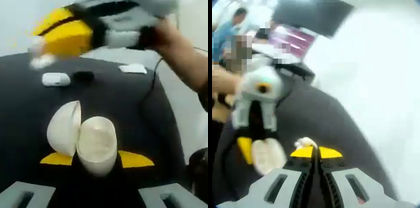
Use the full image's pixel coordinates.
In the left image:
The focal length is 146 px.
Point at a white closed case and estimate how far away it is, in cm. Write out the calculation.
Position in the image: (55, 79)
Edges: (42, 79), (70, 79)
Apparent size = 70 - 42 = 28 px
Real size ≈ 6.0 cm
Depth = focal length · real size / apparent size = 146 · 6.0 / 28 = 31.3 cm
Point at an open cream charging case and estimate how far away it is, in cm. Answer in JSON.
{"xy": [83, 141], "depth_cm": 9.2}
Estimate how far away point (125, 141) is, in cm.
14.7
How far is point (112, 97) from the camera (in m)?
0.266
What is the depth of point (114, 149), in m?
0.089
